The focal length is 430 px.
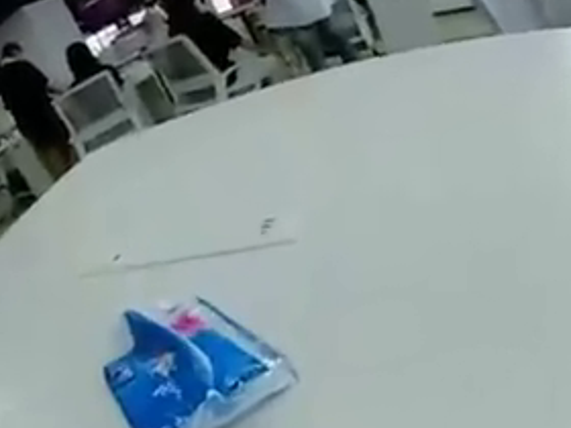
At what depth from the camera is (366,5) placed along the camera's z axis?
102.00 inches

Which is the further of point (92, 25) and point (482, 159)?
point (92, 25)

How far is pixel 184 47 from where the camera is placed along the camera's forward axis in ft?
7.913

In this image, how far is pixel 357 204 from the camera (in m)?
0.409

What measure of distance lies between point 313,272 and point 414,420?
160 millimetres

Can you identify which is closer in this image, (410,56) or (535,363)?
(535,363)

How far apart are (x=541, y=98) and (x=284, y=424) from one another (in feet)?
1.623

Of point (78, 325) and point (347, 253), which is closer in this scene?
point (347, 253)

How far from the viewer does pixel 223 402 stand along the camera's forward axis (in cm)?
22.8

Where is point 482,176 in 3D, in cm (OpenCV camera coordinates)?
(18.7, -4.0, 37.8)

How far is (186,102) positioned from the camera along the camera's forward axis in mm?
2714

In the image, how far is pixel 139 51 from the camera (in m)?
3.176

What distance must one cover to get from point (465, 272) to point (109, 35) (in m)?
3.588

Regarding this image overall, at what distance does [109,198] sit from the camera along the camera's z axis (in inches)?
27.84

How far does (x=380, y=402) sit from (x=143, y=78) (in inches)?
144.68

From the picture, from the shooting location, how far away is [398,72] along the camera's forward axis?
2.399 ft

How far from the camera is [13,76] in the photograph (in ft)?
9.480

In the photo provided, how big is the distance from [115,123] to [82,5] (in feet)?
4.231

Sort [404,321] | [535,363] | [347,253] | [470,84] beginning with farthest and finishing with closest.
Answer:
[470,84], [347,253], [404,321], [535,363]

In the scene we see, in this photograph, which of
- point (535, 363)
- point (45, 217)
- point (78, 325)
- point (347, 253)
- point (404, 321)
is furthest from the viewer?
point (45, 217)

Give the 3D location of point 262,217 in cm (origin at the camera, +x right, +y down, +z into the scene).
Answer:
(-2.4, 0.3, 45.1)

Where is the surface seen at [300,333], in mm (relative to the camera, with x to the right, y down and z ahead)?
(12, 82, 293)

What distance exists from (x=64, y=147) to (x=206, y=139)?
9.724 ft
